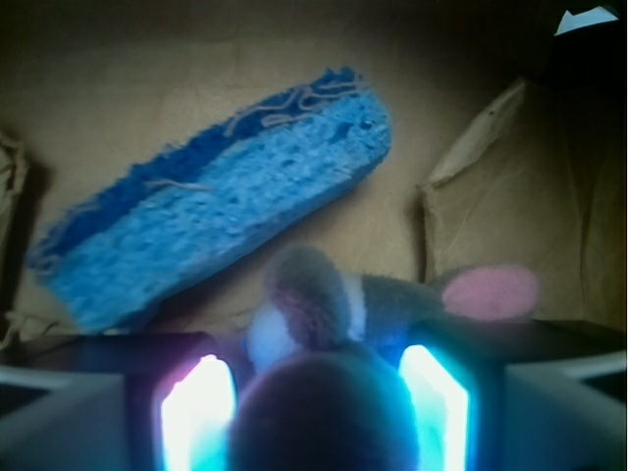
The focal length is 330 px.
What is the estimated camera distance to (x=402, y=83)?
8.5 cm

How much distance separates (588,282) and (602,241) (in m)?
0.012

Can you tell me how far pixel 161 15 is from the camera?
3.09 inches

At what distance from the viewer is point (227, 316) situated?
7.4cm

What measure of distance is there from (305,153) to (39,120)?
6.8 centimetres

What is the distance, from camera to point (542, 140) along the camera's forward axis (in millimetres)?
86

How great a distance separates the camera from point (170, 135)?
0.078 metres

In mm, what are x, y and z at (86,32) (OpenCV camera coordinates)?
(-55, -54, 77)

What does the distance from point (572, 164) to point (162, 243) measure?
0.108m

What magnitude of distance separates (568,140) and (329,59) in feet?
0.234

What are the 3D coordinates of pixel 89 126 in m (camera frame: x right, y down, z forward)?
(-0.051, -0.028, 0.076)

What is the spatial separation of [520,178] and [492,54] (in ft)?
0.119

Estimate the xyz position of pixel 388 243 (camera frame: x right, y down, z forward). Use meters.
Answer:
(0.022, 0.001, 0.081)

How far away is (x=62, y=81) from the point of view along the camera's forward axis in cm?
7.6

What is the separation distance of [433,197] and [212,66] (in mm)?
65

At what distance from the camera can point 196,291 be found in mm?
75

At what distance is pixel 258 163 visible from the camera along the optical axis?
0.060 m

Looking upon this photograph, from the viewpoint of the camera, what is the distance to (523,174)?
8.4 cm
